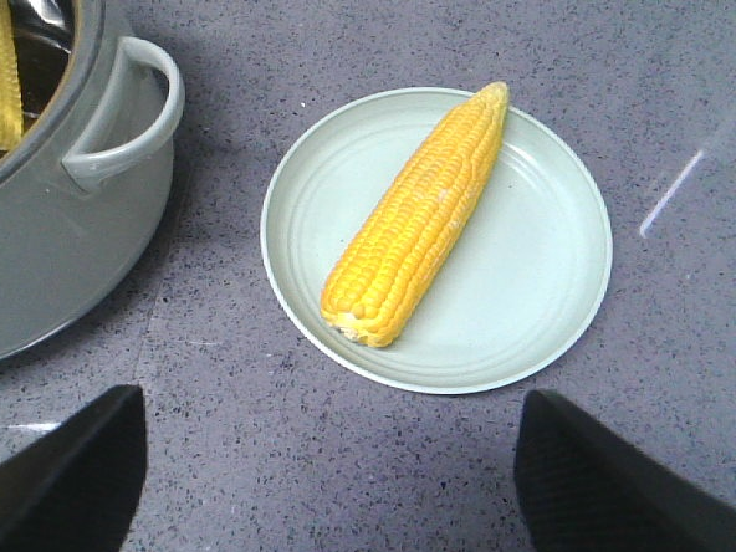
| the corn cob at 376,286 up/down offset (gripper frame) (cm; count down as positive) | 4.3 |
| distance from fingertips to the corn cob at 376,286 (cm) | 19.0 |
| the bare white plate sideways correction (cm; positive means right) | 10.3 |
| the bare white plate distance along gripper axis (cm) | 22.2 |
